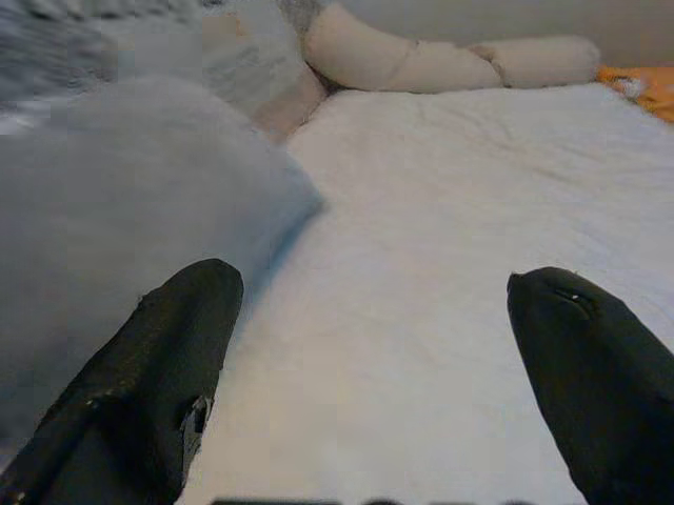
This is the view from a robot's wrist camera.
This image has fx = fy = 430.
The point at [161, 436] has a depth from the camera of 65 millimeters.
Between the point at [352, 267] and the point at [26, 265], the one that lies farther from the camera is the point at [352, 267].
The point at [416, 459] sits 278 millimeters from the camera.
